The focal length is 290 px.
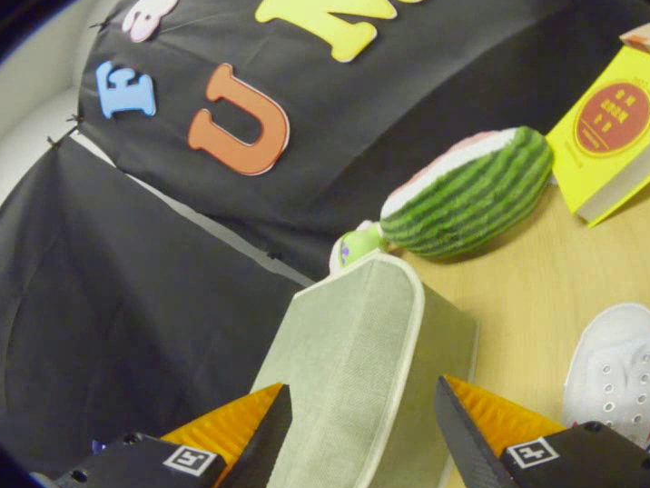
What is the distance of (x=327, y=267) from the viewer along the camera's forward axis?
1021 mm

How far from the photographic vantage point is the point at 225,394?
2.495 ft

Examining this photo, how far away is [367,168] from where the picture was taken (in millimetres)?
669

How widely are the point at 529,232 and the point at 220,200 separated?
0.918m

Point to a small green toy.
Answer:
[357,247]

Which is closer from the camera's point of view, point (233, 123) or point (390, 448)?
point (390, 448)

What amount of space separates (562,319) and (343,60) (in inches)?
24.86

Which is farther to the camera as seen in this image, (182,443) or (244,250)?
(244,250)

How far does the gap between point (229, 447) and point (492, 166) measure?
38.1cm

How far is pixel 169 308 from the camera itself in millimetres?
831

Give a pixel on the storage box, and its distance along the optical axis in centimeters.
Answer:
(357, 387), 20.7 centimeters

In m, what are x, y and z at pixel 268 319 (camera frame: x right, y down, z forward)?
(-0.194, 0.284, 0.934)

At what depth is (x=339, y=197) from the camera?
0.769 metres

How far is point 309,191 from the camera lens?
791 mm

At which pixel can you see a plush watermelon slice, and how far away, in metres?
(472, 192), 0.321 metres

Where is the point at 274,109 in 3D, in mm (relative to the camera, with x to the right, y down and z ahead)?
(-132, -379, 642)

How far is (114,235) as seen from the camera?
0.861 m

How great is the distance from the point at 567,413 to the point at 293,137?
0.774m

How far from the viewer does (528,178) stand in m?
0.293

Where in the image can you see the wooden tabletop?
(585, 260)

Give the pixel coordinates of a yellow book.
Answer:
[625,132]
